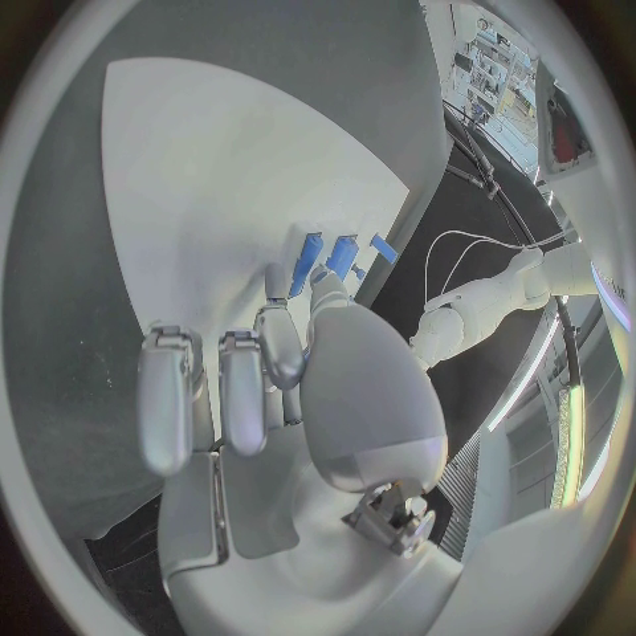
How far is the spot at pixel (208,338) away from the spot at pixel (355,138) in millimeters? Number only.

172

Distance of the spot at pixel (435,339) relative to the spot at pixel (420,282) in millimeters? Number only.

410

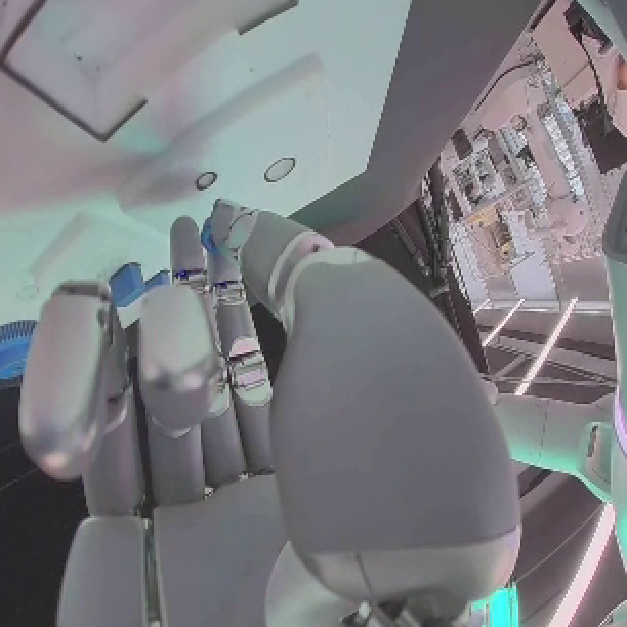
How far is the spot at pixel (89,58) away from the spot at pixel (169,140) in millimeters? Number only.

60

Distance of the spot at pixel (246,74) relative to the spot at pixel (123,230) in millimeters? Number only.

97

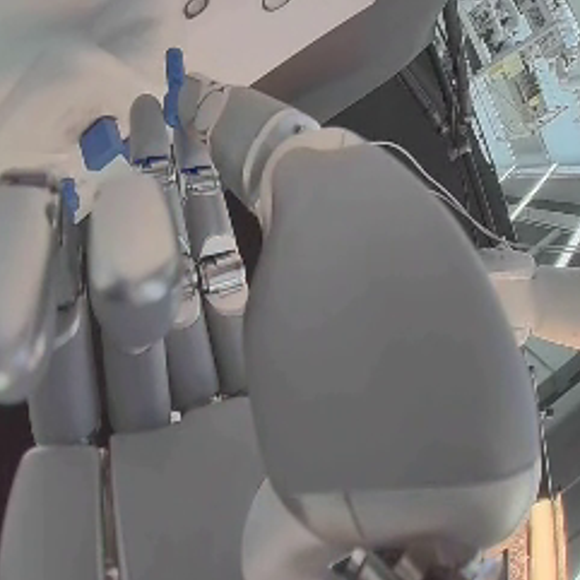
How far is the spot at pixel (477,66) away from the spot at pixel (444,54) in millimeters? Number only.

3197

Distance of the spot at pixel (364,32) relative to the spot at pixel (475,37) in millimeters? Number only.

3519

